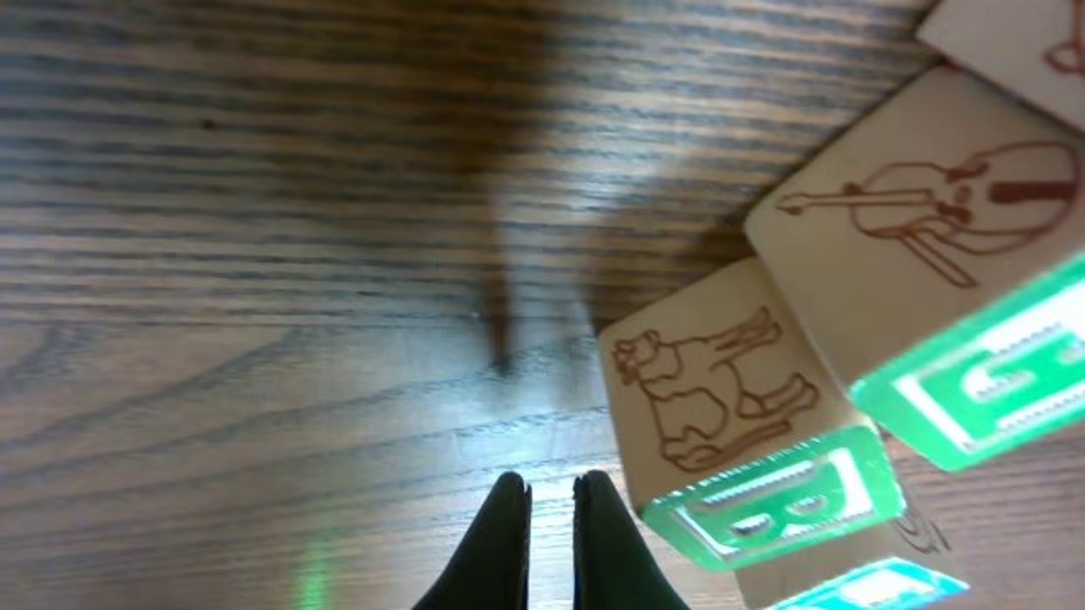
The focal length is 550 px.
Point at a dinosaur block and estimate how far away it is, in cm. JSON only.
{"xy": [755, 460], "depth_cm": 6.3}
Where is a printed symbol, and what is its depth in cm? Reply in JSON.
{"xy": [977, 209], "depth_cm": 5.4}
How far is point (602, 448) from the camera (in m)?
0.114
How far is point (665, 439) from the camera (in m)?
0.071
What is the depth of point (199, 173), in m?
0.065
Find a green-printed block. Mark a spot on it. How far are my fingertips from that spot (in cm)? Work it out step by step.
Where the fingertips would meet: at (538, 501), depth ≈ 9.5 cm
Green-printed block: at (816, 492), depth ≈ 6.7 cm
Forward = object depth − fingertip depth = 6.7 − 9.5 = -2.8 cm
Right of the fingertips ≈ 3.4 cm
Down from the fingertips ≈ -1.1 cm
Total distance = √(forward² + right² + down²) = √((-2.8)² + 3.4² + (-1.1)²) = 4.5 cm
